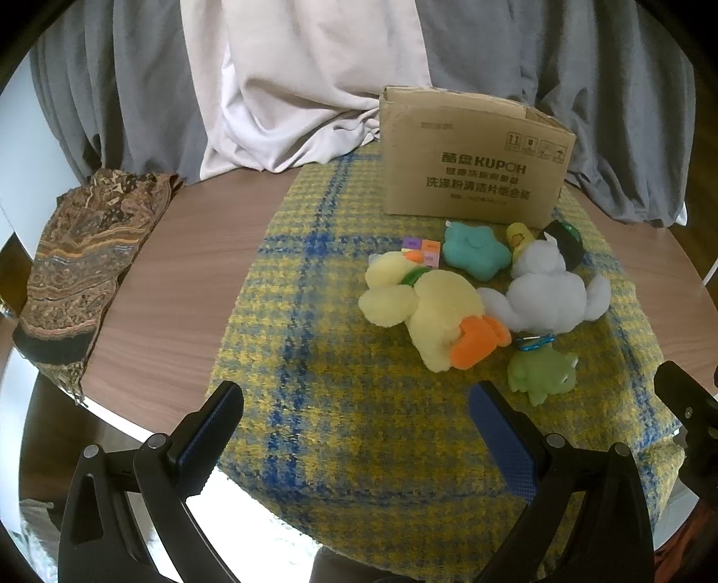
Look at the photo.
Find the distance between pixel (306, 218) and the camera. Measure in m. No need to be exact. Around 0.36 m
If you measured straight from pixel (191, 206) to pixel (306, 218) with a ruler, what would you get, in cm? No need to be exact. Around 29 cm
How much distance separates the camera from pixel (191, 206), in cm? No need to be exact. Around 46 cm
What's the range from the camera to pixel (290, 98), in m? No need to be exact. Around 0.40 m
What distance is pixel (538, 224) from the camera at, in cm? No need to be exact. Around 31 cm
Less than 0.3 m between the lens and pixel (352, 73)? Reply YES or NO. NO
